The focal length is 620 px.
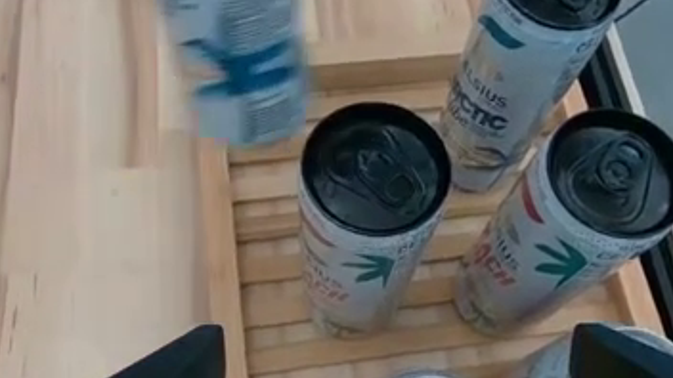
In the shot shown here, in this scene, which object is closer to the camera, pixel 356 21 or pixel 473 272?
pixel 473 272

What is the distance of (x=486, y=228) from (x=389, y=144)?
0.098 metres

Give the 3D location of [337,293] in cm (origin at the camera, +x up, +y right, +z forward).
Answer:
(-4.7, 0.1, 27.6)

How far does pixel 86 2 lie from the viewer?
459 mm

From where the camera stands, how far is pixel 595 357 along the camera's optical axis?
9.6 cm

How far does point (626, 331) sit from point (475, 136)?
5.42 inches

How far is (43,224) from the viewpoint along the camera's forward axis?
1.251ft

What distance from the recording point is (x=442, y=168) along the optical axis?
0.753ft

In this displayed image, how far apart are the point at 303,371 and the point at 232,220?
97mm

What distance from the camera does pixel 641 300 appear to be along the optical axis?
36.2 cm

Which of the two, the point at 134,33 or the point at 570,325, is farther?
the point at 134,33

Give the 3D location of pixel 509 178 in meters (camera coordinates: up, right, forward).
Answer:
(0.006, 0.114, 0.410)

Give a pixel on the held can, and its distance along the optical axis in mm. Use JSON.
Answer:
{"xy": [218, 8], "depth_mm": 231}

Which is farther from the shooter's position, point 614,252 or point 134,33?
point 134,33

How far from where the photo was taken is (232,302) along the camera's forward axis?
1.139 feet

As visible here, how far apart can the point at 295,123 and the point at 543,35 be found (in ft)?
0.367

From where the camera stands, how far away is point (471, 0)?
479 mm

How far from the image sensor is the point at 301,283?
37.1 cm
